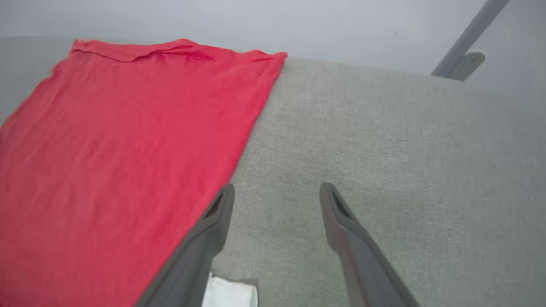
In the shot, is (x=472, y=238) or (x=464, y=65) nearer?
(x=472, y=238)

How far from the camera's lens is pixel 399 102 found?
249mm

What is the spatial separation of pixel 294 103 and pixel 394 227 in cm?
16.9

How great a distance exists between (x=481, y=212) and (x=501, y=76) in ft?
1.203

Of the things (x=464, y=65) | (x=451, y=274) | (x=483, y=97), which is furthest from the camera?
(x=464, y=65)

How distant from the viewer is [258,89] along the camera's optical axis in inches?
10.68

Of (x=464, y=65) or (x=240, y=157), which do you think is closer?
(x=240, y=157)

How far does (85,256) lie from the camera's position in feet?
0.703

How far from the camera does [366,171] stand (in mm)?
218

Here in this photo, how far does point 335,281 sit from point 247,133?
17.2cm

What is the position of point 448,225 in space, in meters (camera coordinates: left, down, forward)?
(-0.169, 0.069, 0.195)

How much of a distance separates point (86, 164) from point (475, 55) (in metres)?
0.636

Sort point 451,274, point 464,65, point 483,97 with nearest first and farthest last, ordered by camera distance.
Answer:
point 451,274
point 483,97
point 464,65

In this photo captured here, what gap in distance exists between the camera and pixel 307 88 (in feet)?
0.870

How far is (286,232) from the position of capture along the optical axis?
0.668ft

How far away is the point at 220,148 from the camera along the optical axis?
241mm

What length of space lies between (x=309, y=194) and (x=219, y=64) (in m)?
0.221

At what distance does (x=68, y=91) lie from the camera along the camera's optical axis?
30.8 cm

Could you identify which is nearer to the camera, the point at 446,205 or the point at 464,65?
the point at 446,205

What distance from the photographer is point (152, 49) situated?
0.328m

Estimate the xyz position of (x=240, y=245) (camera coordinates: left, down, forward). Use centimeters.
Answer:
(3.0, 9.0, 20.3)

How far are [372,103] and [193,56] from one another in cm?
26.1

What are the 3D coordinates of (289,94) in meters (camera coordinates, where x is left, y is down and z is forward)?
(-0.022, -0.073, 0.263)
